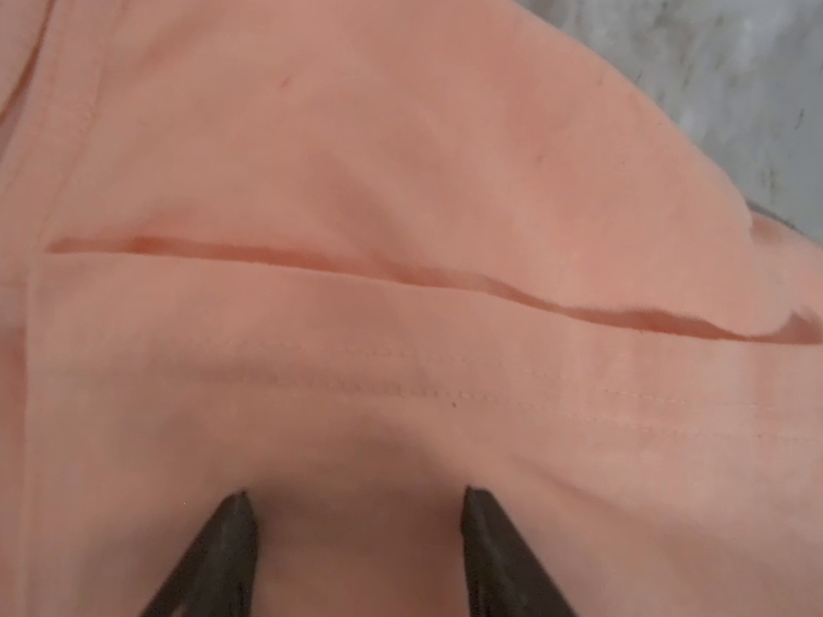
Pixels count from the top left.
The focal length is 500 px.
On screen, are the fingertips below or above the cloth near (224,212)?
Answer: Below.
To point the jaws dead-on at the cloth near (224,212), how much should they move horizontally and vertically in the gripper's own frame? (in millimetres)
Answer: Left: 27 mm, then up: 44 mm.
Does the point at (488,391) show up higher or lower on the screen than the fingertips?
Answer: Higher.
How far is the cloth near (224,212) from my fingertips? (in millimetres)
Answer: 63 mm.
